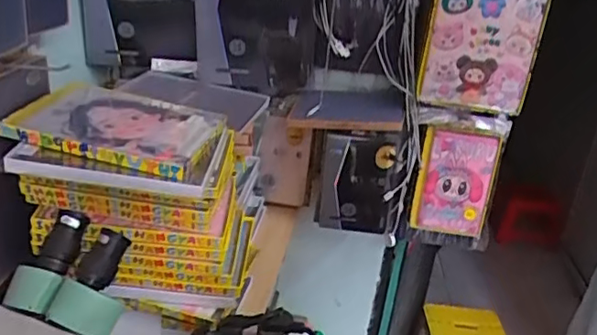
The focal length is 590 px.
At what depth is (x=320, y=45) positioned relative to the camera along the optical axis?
1.112 meters

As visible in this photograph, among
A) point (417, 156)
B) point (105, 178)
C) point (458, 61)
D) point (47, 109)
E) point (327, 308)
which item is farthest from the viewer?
point (327, 308)

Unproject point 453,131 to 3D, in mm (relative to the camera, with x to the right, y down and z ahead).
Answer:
(306, -71, 1158)

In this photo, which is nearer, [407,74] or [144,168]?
[144,168]

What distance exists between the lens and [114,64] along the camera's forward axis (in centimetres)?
139.6

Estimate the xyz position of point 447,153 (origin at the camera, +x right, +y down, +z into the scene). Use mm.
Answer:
(295, -28, 1166)

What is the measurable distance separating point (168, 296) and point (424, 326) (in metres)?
1.478

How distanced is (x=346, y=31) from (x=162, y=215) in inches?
18.97

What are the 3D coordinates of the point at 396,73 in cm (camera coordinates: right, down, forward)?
(18.6, -17.9, 111.9)

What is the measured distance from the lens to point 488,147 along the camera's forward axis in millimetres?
1144

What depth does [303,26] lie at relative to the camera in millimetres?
1036

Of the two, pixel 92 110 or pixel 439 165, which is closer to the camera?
pixel 92 110

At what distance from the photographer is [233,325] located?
2.572 feet

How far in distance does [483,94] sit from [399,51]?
0.172 m

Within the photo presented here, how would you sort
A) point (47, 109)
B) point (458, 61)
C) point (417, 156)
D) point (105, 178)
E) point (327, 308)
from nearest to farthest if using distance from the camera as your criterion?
point (105, 178) < point (47, 109) < point (458, 61) < point (417, 156) < point (327, 308)

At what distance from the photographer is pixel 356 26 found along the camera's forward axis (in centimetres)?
106.6

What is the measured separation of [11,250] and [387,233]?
0.701 meters

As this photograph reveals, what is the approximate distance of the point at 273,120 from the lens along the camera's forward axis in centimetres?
117.7

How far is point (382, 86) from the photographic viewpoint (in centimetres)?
116.3

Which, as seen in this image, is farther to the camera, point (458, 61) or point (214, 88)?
point (214, 88)

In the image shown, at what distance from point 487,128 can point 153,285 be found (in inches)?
27.76

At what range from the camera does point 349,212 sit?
1.180m

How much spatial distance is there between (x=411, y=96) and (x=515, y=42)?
206 mm
